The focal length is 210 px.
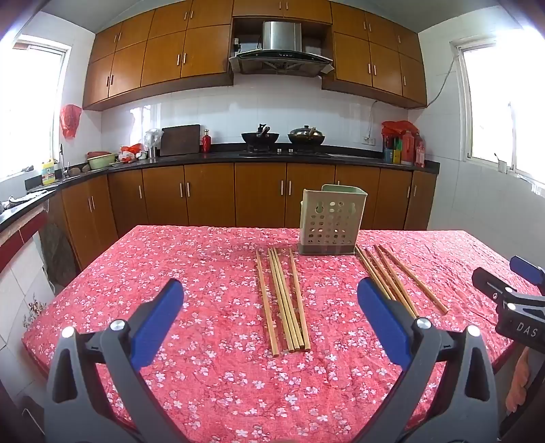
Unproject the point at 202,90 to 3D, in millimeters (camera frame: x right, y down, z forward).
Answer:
(-686, -1300, 1686)

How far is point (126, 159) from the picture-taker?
1.644 meters

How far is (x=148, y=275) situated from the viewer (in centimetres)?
33.7

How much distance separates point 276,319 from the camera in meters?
0.272

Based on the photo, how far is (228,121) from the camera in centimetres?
182.2

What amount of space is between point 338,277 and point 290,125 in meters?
1.839

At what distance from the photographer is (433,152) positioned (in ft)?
5.211

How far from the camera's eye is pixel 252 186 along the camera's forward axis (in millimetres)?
1503

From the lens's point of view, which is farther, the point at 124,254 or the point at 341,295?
the point at 124,254

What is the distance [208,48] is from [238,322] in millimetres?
1923

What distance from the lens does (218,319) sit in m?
0.263

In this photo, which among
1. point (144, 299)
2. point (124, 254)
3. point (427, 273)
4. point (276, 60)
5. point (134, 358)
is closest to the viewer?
point (134, 358)

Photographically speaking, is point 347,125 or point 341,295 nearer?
point 341,295

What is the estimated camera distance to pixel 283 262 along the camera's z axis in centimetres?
41.5

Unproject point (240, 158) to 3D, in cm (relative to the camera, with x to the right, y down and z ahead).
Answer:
(-22.0, -44.9, 142.7)

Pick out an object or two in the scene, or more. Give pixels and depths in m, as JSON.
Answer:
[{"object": "perforated utensil holder", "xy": [330, 223], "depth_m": 0.420}]

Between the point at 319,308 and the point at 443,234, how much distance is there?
0.608 meters

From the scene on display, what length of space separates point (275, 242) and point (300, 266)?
11.2 cm
